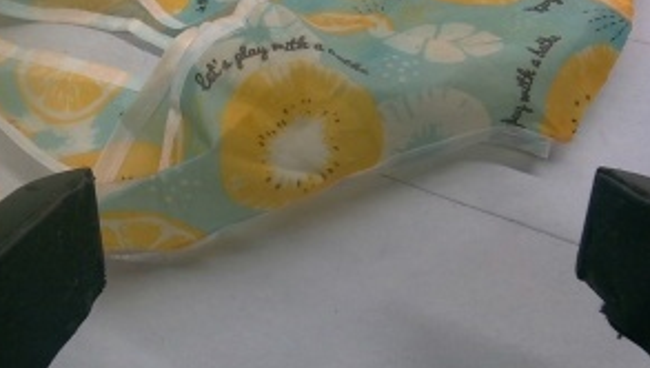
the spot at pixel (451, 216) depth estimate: 16 centimetres
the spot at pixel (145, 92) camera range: 15 centimetres
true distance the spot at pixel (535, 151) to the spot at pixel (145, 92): 13 centimetres
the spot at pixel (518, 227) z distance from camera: 16 centimetres
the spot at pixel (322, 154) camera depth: 14 centimetres
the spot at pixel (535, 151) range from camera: 16 centimetres
